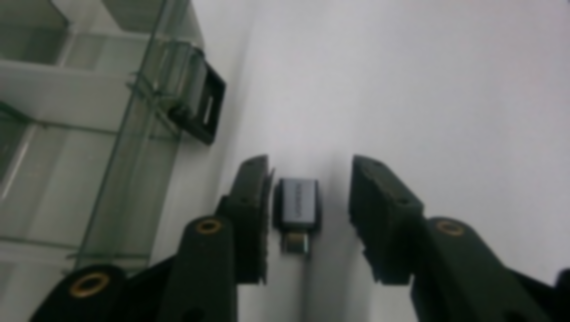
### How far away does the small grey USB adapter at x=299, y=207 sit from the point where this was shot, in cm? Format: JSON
{"estimate_cm": 10.5}

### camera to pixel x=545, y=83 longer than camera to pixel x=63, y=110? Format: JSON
{"estimate": true}

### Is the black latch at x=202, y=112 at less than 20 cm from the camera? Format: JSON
{"estimate": true}

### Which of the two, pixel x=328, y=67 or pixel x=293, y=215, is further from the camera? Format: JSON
{"estimate": "pixel x=328, y=67"}

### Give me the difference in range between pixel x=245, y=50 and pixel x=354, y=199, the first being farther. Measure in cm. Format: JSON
{"estimate_cm": 4.6}

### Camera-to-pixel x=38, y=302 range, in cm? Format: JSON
{"estimate_cm": 10.0}

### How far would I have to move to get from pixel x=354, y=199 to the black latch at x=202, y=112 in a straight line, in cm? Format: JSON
{"estimate_cm": 6.0}

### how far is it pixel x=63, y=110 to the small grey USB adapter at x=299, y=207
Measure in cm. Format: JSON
{"estimate_cm": 9.2}

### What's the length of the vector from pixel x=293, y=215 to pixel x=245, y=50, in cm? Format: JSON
{"estimate_cm": 8.1}

